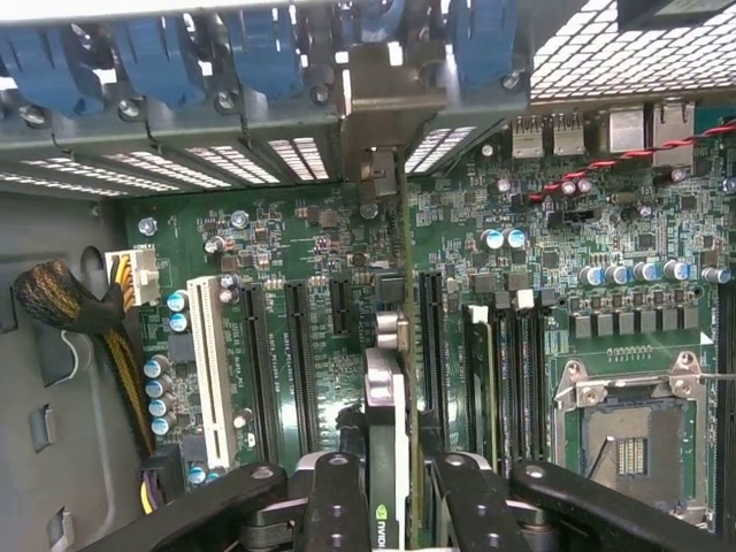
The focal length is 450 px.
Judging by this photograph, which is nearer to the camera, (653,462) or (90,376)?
(90,376)

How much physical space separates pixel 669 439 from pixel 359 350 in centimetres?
16.1

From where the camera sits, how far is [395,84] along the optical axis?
9.7 cm

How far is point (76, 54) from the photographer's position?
84 millimetres

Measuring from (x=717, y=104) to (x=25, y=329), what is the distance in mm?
281

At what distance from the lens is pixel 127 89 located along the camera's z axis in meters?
0.093

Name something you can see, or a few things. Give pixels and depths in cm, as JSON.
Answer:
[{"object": "CPU socket", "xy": [627, 427], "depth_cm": 22.0}, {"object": "gpu", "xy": [390, 403], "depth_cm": 12.4}, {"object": "blue clips", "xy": [266, 52], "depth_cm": 8.4}]

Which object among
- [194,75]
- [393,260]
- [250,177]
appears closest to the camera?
[194,75]

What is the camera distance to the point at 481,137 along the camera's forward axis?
0.132m

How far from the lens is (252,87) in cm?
9.0

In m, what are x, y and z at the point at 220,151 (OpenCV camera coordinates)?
(-0.038, -0.034, 0.117)

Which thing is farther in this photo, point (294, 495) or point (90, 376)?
point (90, 376)

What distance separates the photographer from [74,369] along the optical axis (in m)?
0.164

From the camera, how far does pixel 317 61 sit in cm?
9.5

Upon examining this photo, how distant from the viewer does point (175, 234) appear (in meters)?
0.206

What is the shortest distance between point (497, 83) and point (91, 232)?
173mm

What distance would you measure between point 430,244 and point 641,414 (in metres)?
0.133

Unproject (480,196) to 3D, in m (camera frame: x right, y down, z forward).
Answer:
(0.052, -0.039, 0.208)
